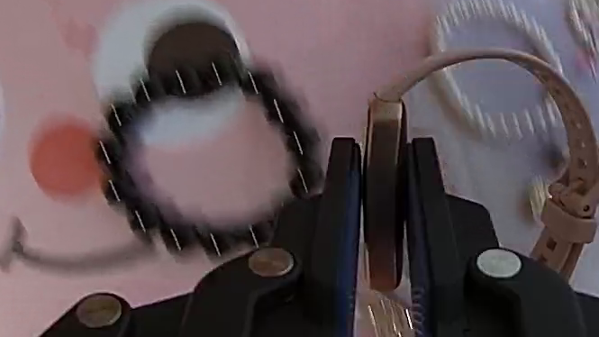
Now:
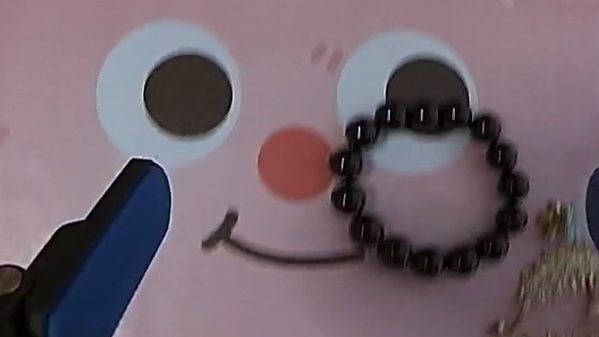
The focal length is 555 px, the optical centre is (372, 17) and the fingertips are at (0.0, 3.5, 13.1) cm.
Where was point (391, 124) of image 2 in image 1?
[152, 99]
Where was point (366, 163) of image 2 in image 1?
[132, 146]
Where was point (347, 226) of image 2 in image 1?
[126, 218]
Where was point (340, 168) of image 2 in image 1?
[104, 157]
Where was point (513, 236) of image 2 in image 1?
[311, 192]
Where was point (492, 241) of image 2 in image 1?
[285, 207]
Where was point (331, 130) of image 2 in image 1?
[93, 118]
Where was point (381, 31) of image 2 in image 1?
out of view
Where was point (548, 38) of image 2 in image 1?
out of view
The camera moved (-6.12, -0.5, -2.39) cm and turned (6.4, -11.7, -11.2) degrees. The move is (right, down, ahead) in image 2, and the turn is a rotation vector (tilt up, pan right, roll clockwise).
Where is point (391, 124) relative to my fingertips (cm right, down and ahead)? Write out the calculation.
In image 1: (152, 99)
Lens distortion: too large to triangulate
Estimated depth ≈ 24.7 cm
Right of the camera = (x − centre x) × depth / focal length = (391 − 372) × 24.7 / 555 = 0.8 cm
Down from the camera = (y − centre y) × depth / focal length = (124 − 17) × 24.7 / 555 = 4.8 cm
Offset = (right, down, depth) − fingertips = (0.8, 4.8, 24.7) − (0.0, 3.5, 13.1) = (0.8, 1.3, 11.6) cm
Would the fingertips close on that exact spot? no
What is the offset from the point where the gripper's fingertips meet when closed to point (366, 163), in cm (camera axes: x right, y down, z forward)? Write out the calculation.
In image 1: (132, 146)
Lens distortion: too large to triangulate
Estimated depth ≈ 24.5 cm
Right of the camera ≈ -0.3 cm
Down from the camera ≈ 6.6 cm
Offset = (right, down, depth) − fingertips = (-0.3, 6.6, 24.5) − (0.0, 3.5, 13.1) = (-0.3, 3.1, 11.4) cm
Would the fingertips close on that exact spot? no
